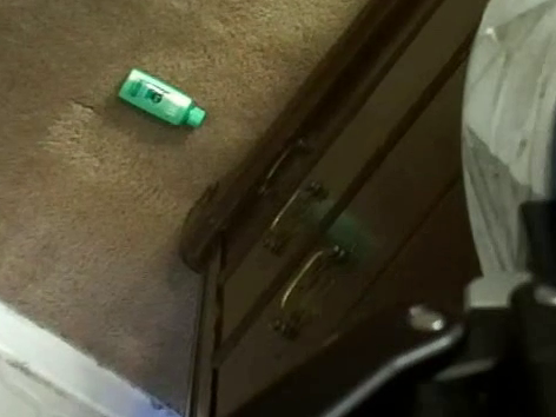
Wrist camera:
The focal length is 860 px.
### How far away from the viewer does the green bottle at pixel <160, 100> sit?
Approximately 1.071 m

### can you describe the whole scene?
the view is tilted and shows a brown carpet with a small green bottle lying on it. beside it is a dark wooden piece of furniture with brassy handles, and there's a white strip in the bottom left corner. dark gripper parts fill the bottom right, with something whitish and rumpled above them.

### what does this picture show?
a green bottle lies on a brown carpet next to a dark wooden piece of furniture with metal handles, with part of a gripper in view.

### How much distance lies between point <271, 194> and the green bottle at pixel <160, 100>, point to point?
Approximately 0.231 m

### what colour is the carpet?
the carpet is brown.

